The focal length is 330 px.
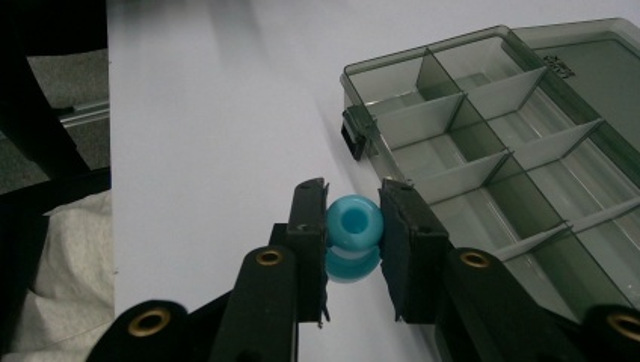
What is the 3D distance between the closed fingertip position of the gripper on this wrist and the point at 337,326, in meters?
0.101

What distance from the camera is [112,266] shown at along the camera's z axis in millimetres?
309

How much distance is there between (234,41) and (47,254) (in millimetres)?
271

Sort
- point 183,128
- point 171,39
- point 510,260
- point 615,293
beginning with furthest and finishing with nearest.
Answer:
point 171,39
point 183,128
point 510,260
point 615,293

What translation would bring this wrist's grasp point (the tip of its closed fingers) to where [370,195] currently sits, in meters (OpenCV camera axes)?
(0.026, 0.003, 0.110)

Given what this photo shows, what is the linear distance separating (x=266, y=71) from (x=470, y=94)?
16.7 centimetres

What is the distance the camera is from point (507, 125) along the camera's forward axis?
0.806 ft

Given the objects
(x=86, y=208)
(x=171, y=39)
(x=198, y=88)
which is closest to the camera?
(x=198, y=88)

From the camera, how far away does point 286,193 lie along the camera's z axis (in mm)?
225

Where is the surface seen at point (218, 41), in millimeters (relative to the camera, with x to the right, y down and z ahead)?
(-96, -132, 310)

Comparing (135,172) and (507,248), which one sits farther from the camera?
(135,172)

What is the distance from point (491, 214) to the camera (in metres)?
0.209

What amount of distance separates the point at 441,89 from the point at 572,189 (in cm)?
10.9

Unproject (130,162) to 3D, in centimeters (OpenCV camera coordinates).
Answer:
(-14.1, -1.4, 24.3)

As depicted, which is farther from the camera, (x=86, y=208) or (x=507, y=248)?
(x=86, y=208)

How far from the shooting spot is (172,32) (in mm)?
320

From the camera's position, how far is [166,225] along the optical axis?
0.710 ft

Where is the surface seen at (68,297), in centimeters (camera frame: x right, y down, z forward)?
(-22.0, 10.3, 28.5)

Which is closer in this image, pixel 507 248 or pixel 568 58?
pixel 507 248

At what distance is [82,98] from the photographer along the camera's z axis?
4.026 ft

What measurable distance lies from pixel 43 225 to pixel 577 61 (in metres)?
0.508

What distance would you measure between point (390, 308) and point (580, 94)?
0.749 feet

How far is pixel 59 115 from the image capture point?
1.164 m

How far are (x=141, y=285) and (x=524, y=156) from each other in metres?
0.247

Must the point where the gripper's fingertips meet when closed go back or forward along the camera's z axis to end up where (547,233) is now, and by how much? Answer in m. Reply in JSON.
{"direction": "forward", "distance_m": 0.049}

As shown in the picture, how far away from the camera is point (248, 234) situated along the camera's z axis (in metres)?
0.211

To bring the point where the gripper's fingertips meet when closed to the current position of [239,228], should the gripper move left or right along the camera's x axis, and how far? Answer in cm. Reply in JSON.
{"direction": "left", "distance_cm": 6.1}
